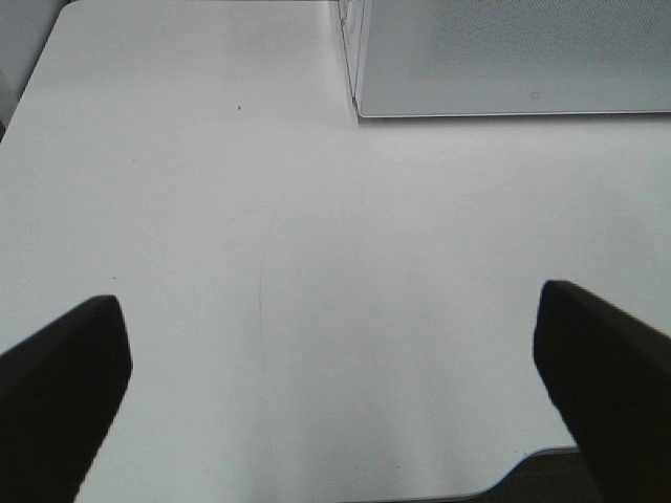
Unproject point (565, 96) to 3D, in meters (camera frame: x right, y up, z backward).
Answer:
(0.230, 0.131, -0.518)

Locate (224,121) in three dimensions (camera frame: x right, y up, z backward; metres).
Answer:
(-0.112, 0.111, -0.533)

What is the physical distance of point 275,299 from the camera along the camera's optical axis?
1.298ft

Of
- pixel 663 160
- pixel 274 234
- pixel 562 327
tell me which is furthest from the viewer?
pixel 663 160

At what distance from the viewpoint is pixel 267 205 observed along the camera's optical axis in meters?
0.458

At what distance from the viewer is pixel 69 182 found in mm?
469

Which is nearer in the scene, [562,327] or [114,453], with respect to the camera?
[562,327]

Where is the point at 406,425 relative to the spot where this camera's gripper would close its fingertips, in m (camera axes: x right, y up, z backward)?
(0.047, -0.096, -0.217)

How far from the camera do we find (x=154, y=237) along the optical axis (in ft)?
1.413

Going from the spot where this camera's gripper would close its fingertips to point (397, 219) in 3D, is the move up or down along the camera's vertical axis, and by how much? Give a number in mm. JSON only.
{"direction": "up", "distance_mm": 40}

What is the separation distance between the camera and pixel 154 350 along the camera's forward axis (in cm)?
36.5

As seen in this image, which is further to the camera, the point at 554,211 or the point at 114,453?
the point at 554,211

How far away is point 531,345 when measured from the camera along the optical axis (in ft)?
1.239

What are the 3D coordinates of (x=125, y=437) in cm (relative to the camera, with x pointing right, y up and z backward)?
(-13.0, -13.1, -32.7)

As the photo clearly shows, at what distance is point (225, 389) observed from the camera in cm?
34.9

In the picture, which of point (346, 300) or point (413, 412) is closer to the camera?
point (413, 412)

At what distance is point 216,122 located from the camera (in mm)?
531

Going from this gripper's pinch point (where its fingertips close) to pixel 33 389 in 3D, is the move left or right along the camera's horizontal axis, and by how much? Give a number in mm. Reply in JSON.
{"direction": "left", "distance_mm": 49}

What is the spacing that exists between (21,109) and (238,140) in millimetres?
229

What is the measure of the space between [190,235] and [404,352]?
20.0 cm

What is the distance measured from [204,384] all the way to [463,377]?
177mm

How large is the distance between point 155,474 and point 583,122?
1.655 ft

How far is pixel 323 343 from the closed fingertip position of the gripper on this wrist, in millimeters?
257

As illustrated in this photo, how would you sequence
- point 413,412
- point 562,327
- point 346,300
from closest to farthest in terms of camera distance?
point 562,327
point 413,412
point 346,300

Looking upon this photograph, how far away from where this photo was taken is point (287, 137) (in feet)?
1.701

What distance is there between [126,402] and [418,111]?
1.194 feet

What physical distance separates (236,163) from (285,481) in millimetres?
285
